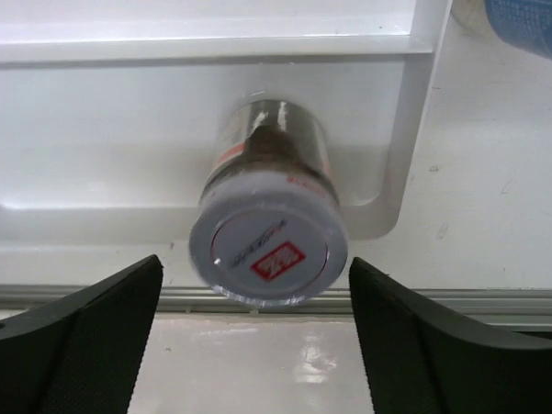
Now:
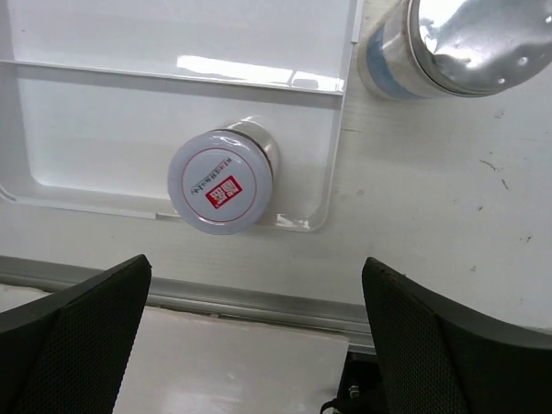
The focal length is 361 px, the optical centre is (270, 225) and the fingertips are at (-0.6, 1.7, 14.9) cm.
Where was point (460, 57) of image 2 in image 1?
out of view
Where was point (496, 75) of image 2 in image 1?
out of view
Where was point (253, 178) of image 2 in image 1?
[323, 241]
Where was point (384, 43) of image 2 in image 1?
out of view
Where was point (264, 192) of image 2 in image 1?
[337, 254]
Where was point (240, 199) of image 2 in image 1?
[303, 268]
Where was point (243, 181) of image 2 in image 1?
[307, 246]
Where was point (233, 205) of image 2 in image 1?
[293, 275]
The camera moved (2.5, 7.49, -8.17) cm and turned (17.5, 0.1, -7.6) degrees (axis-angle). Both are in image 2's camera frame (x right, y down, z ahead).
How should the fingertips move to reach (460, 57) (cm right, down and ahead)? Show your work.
Same point in image 1: out of view, so can't triangulate
Depth ≈ 13.3 cm
Right of the camera = (x - centre x) × depth / focal length = (460 - 270) × 13.3 / 361 = 7.0 cm
Down from the camera = (y - centre y) × depth / focal length = (57 - 225) × 13.3 / 361 = -6.2 cm
From the fingertips = (right, down, depth) - fingertips = (7.0, -6.2, 13.3) - (-0.6, 1.7, 14.9) = (7.6, -7.9, -1.6) cm
Between the fingers? no
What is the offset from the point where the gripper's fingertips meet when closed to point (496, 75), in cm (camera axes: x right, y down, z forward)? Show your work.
Same point in image 1: out of view, so can't triangulate
Depth ≈ 13.4 cm
Right of the camera ≈ 8.5 cm
Down from the camera ≈ -5.7 cm
From the fingertips = (right, down, depth) - fingertips = (8.5, -5.7, 13.4) - (-0.6, 1.7, 14.9) = (9.1, -7.4, -1.5) cm
Between the fingers? no
